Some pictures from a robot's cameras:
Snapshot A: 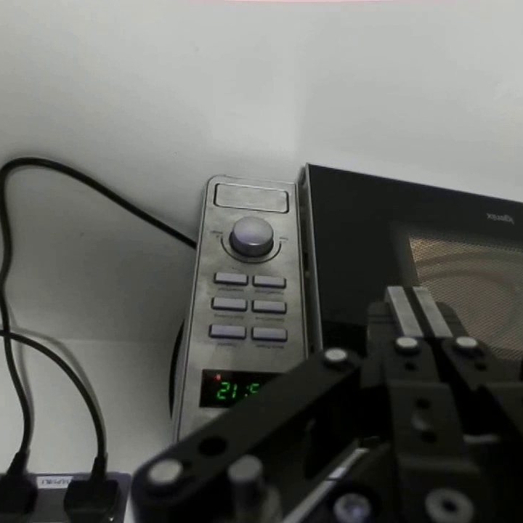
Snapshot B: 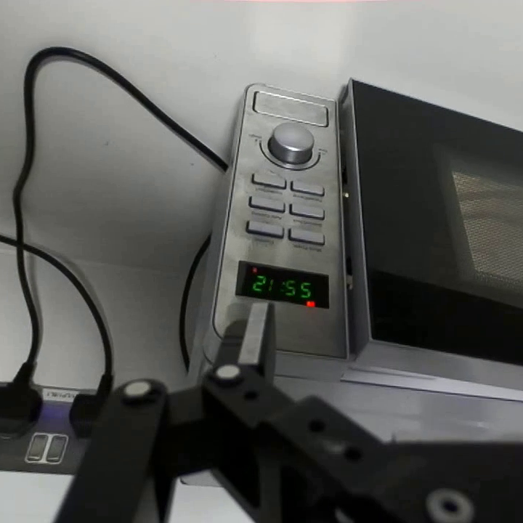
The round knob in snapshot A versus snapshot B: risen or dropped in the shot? dropped
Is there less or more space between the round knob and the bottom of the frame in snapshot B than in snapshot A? more
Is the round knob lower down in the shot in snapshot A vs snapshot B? yes
